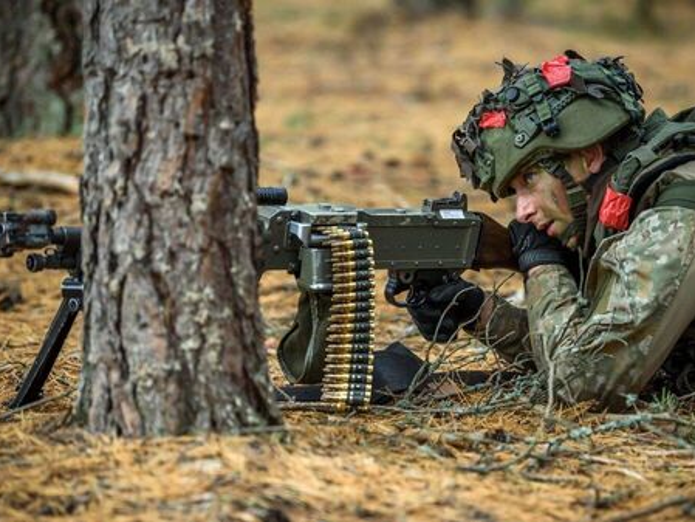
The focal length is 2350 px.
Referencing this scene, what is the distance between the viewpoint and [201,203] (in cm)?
728

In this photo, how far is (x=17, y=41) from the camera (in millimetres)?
18594

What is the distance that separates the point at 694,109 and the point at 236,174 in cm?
330

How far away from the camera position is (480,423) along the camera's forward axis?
902 cm

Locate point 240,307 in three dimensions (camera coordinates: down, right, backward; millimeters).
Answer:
(148, -341, -7497)

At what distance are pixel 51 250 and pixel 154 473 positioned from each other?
6.28ft

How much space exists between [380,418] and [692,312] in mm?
1273

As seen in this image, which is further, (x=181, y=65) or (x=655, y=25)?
(x=655, y=25)

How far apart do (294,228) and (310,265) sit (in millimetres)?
159

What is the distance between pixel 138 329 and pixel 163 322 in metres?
0.09

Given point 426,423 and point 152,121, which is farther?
point 426,423

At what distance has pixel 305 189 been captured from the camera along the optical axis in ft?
58.5

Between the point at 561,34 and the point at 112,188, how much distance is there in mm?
27267

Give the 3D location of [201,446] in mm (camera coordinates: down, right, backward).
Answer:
(575, -450, -7263)

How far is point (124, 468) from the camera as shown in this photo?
7125 mm

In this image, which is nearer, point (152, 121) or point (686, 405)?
point (152, 121)

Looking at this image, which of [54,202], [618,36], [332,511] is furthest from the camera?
[618,36]

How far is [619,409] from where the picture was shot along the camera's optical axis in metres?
9.29

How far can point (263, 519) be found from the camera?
6.51 m

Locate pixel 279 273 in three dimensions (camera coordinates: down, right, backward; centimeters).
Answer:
(8, -46, -1581)

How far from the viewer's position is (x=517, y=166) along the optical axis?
969cm

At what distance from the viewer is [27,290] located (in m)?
14.5

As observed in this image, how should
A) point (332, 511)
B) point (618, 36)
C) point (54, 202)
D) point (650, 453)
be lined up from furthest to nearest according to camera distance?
point (618, 36)
point (54, 202)
point (650, 453)
point (332, 511)
